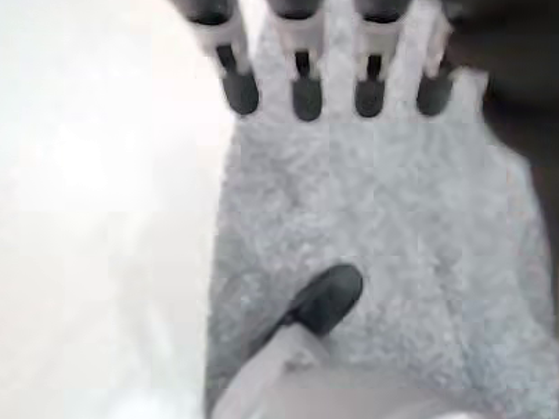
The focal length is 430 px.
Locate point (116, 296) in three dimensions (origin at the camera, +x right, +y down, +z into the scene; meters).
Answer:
(-0.228, 0.125, 0.651)

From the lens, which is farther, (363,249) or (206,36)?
(363,249)

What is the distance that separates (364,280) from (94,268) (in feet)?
1.292

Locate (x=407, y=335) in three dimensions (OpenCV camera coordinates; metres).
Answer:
(0.180, 0.176, 0.576)

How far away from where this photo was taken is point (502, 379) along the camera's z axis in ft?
1.765

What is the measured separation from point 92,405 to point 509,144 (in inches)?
24.71

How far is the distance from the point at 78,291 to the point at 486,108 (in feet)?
2.211

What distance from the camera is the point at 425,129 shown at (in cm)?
61.7

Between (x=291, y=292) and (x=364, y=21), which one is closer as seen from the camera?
(x=364, y=21)

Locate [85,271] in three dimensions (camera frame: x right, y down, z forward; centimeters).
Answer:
(-27.6, 9.0, 66.2)

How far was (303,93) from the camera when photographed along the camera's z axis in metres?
0.148

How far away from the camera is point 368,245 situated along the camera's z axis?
612 mm

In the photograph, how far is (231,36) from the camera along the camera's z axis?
0.120m

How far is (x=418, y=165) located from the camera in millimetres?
613

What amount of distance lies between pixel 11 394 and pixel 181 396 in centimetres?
19.8

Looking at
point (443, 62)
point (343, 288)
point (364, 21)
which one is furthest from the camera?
point (343, 288)

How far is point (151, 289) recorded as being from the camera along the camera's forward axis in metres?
0.667

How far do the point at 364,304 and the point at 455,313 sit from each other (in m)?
0.128

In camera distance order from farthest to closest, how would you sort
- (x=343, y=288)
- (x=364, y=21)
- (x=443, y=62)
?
(x=343, y=288) > (x=443, y=62) > (x=364, y=21)

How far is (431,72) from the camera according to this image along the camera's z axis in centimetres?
14.5

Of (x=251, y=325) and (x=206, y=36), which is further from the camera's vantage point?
(x=251, y=325)

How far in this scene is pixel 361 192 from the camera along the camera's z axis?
625mm

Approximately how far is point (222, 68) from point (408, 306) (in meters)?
0.517
